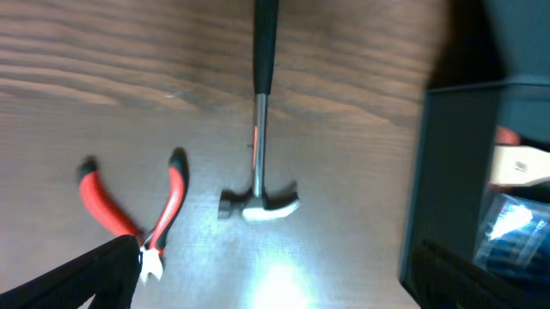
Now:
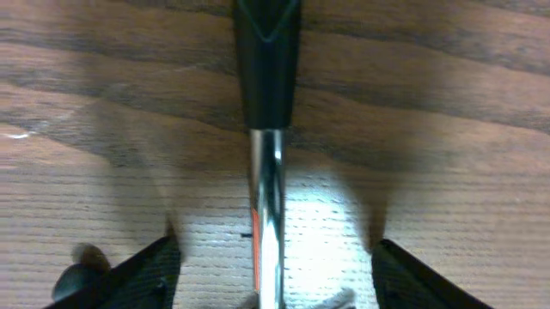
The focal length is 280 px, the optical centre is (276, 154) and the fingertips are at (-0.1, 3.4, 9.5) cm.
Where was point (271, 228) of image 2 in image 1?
[261, 136]
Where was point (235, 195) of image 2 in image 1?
[246, 126]
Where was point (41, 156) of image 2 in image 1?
[175, 105]
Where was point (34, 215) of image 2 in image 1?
[167, 130]
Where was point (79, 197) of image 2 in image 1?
[185, 124]
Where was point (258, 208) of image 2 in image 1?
[256, 127]
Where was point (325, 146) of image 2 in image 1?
[282, 107]
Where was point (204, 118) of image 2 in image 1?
[238, 94]
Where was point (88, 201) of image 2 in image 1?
[188, 126]
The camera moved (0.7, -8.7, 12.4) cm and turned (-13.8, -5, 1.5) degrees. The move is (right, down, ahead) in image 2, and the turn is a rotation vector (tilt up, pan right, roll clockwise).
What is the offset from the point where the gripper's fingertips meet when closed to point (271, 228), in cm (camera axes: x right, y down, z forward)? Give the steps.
Same point in image 1: (261, 136)
Lens distortion: small
With the camera's turn undone = (261, 136) rotated by (13.8, 5, -1.5) degrees = (284, 66)
Parallax in y = 66 - 228 = -162 px
Pixels from centre = 66 - 154 = -88 px
Depth = (focal length * move down - pixels from centre * move ahead) / parallax = (280 * (-8.7) - (-88) * 12.4) / (-162) = (-2436 - (-1091.2)) / (-162) = -1344.8 / (-162) = 8.3 cm
Right of the camera = (x - centre x) * depth / focal length = (271 - 276) * 8.3 / 280 = -0.1 cm
Down from the camera = (y - centre y) * depth / focal length = (228 - 154) * 8.3 / 280 = 2.2 cm
From the fingertips = (right, down, depth) - fingertips = (-0.1, 2.2, 8.3) - (-0.1, 3.4, 9.5) = (0.0, -1.2, -1.2) cm
Between the fingers? maybe
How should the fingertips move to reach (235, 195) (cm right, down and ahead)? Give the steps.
Same point in image 1: (246, 126)
Lens distortion: small
With the camera's turn undone = (246, 126) rotated by (13.8, 5, -1.5) degrees = (268, 56)
Parallax in y = 56 - 195 = -139 px
Pixels from centre = 56 - 154 = -98 px
Depth = (focal length * move down - pixels from centre * move ahead) / parallax = (280 * (-8.7) - (-98) * 12.4) / (-139) = (-2436 - (-1215.2)) / (-139) = -1220.8 / (-139) = 8.8 cm
Right of the camera = (x - centre x) * depth / focal length = (235 - 276) * 8.8 / 280 = -1.3 cm
Down from the camera = (y - centre y) * depth / focal length = (195 - 154) * 8.8 / 280 = 1.3 cm
From the fingertips = (right, down, depth) - fingertips = (-1.3, 1.3, 8.8) - (-0.1, 3.4, 9.5) = (-1.2, -2.1, -0.7) cm
Between the fingers? no
